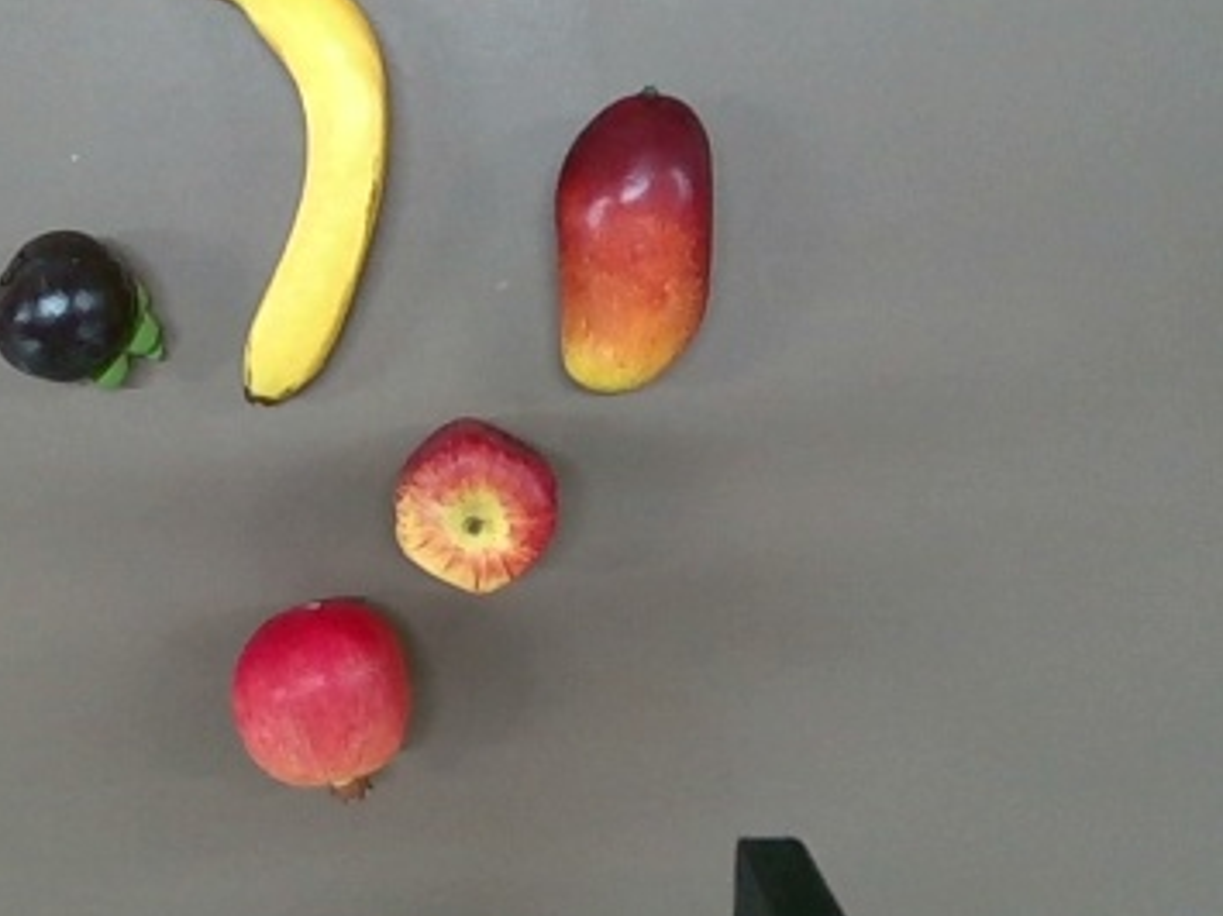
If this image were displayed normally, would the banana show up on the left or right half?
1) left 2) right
1

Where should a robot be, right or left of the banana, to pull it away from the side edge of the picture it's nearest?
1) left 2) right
2

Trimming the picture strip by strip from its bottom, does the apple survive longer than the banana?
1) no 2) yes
1

